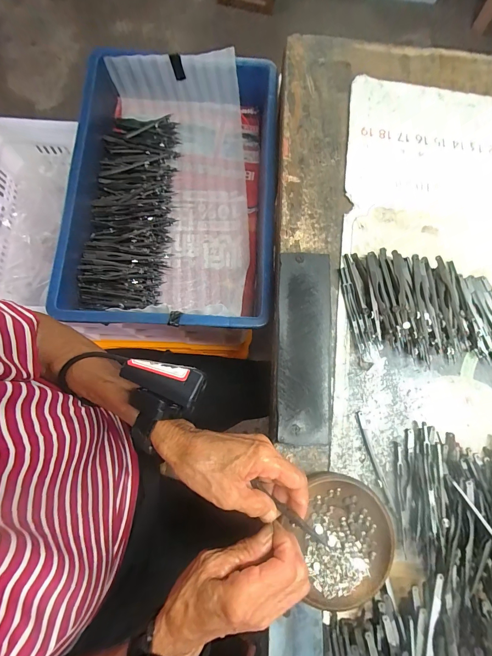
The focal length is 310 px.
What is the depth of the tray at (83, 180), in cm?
45.8
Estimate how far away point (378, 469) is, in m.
0.325
